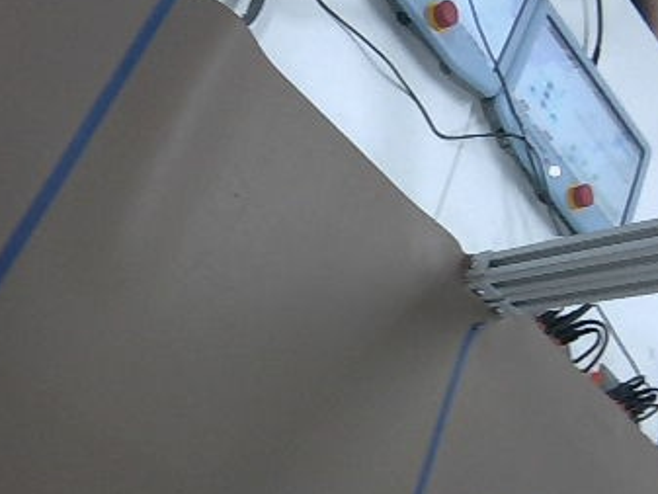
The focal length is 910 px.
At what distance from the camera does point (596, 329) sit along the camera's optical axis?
3.494 feet

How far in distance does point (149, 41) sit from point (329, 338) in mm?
258

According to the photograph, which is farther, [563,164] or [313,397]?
[563,164]

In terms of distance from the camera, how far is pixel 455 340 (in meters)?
0.81

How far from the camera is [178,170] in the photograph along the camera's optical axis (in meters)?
0.63

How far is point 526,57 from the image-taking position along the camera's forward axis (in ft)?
3.63

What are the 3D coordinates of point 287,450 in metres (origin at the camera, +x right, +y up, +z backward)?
(-0.030, -0.148, -0.659)

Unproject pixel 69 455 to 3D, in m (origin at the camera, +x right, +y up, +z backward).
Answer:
(-0.156, -0.126, -0.541)

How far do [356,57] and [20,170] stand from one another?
473 mm

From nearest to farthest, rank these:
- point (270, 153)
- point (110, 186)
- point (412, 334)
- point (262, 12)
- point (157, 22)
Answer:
point (110, 186) < point (157, 22) < point (270, 153) < point (412, 334) < point (262, 12)

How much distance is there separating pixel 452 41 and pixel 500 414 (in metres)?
0.42

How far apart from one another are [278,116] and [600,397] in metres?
0.49

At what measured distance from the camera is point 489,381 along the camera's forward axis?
32.96 inches

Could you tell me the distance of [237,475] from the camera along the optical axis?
0.62 meters

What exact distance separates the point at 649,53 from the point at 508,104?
0.46 metres

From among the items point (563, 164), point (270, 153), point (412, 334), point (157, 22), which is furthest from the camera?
point (563, 164)

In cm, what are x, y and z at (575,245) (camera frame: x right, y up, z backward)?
(20.4, 0.1, -75.9)

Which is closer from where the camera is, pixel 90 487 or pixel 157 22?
pixel 90 487

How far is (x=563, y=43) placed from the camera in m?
1.18

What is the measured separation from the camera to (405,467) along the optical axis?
74.0cm

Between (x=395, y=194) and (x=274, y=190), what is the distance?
0.14m

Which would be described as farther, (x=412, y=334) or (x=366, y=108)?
(x=366, y=108)

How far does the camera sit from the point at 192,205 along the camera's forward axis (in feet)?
2.09
